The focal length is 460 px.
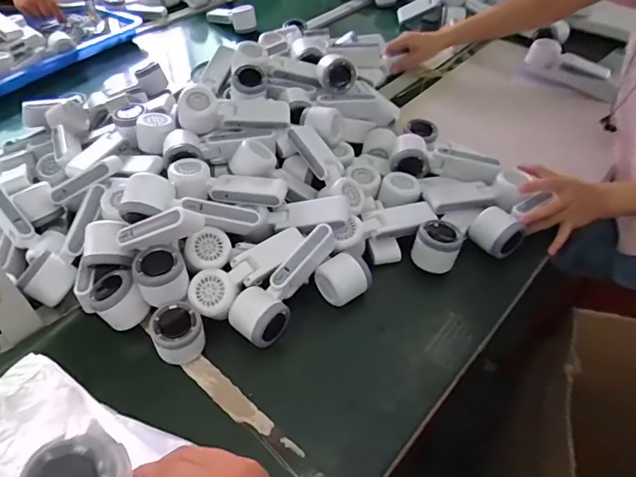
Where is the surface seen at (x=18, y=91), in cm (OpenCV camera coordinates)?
(-66.6, -32.7, 97.3)

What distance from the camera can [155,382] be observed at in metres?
0.52

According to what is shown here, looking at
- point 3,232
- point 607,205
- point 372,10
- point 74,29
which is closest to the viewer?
point 3,232

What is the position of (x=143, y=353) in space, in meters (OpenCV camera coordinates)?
(-0.210, 0.139, 0.537)

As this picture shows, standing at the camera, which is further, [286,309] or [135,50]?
[135,50]

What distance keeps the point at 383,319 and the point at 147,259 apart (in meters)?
0.30

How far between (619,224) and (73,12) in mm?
1370

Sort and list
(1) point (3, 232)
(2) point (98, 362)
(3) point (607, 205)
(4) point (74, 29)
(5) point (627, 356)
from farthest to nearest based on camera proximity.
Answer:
(4) point (74, 29), (5) point (627, 356), (3) point (607, 205), (1) point (3, 232), (2) point (98, 362)

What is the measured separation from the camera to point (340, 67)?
2.467 ft

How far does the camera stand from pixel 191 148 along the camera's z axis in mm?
643

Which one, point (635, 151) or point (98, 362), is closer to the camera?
point (98, 362)

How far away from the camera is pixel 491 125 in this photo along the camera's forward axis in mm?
960

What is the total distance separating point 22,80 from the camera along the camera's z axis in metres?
0.95

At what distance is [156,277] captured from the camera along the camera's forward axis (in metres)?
0.51

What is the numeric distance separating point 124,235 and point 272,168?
9.52 inches

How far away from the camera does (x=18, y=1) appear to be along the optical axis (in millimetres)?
1115

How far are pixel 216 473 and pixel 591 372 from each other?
886 millimetres

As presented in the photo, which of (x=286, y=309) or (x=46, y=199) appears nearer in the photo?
(x=286, y=309)

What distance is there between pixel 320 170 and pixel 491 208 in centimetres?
24.4

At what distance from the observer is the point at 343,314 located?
60.3 centimetres

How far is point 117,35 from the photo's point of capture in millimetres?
1084

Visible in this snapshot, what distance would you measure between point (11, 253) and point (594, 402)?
111.8cm

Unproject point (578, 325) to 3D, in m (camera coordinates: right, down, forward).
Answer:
(0.428, 0.144, 0.796)
